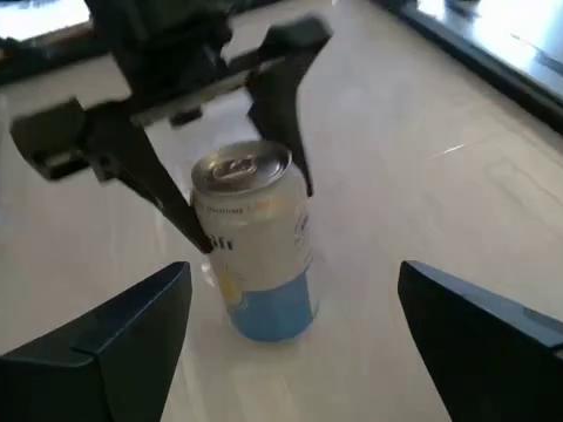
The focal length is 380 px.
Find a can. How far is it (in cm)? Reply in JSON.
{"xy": [250, 203], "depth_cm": 18.1}
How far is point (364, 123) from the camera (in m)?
0.406
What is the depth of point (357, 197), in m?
0.344
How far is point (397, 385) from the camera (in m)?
0.242
